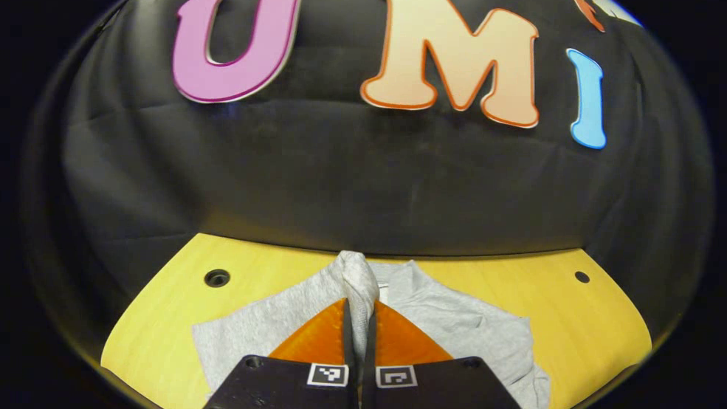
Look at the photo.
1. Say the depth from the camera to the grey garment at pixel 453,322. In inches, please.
~11.8 in
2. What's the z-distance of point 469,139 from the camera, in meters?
~0.381 m
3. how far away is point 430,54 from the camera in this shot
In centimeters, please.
~30.2 cm
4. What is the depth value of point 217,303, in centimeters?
~30.5 cm
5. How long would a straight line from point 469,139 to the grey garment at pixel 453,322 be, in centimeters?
~35.0 cm
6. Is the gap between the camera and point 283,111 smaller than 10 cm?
No
